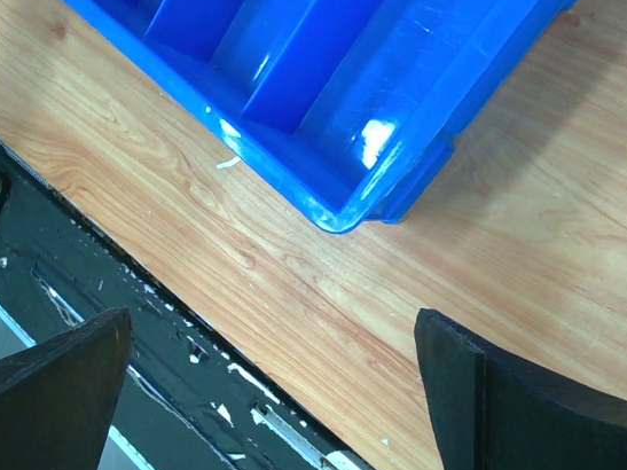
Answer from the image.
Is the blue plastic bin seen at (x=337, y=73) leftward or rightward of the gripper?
right

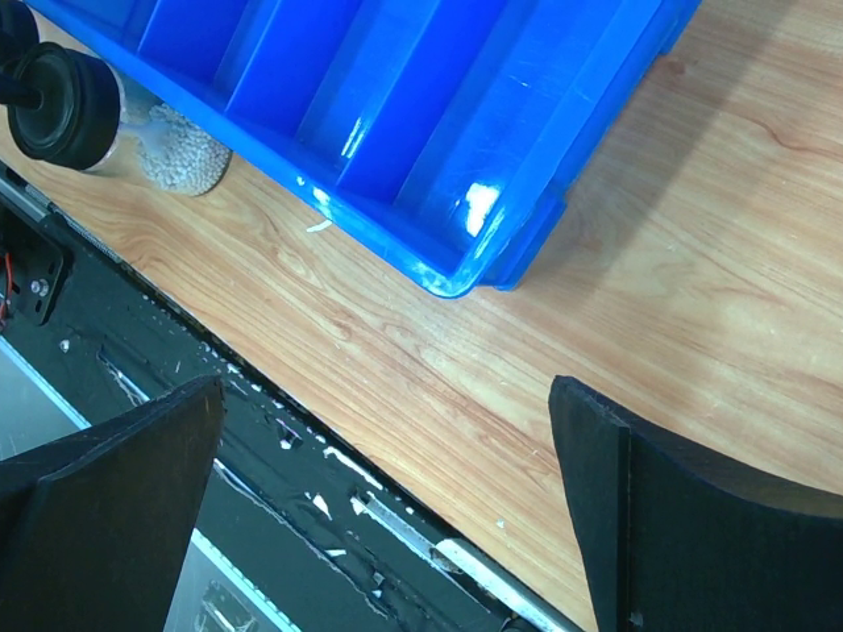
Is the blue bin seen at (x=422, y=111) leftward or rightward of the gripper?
right

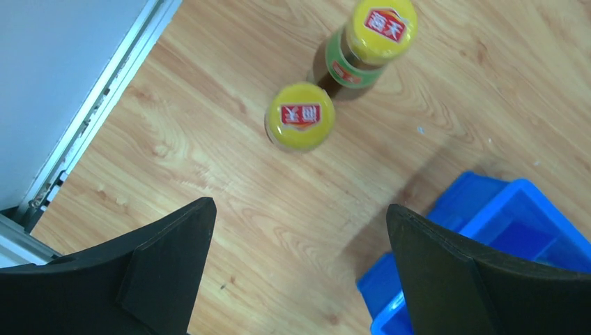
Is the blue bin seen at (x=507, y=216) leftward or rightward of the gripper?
right

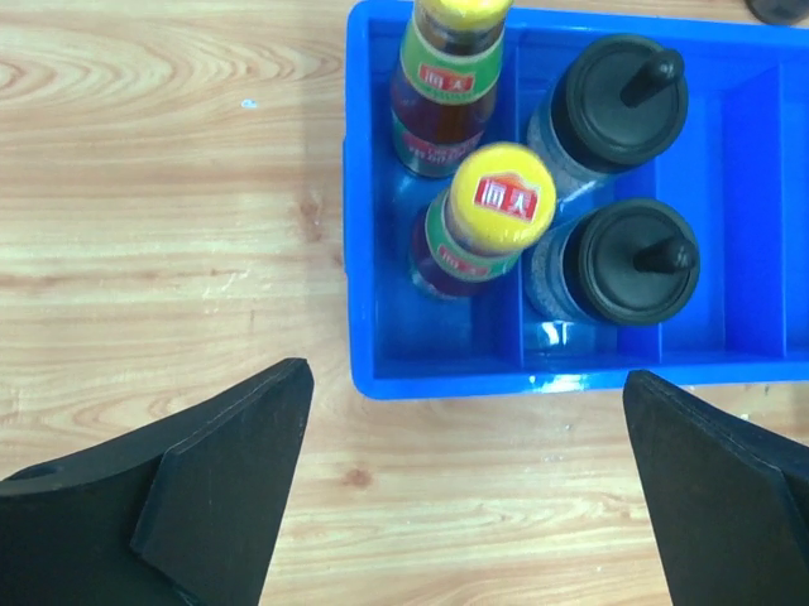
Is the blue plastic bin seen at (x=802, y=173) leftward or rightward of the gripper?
right

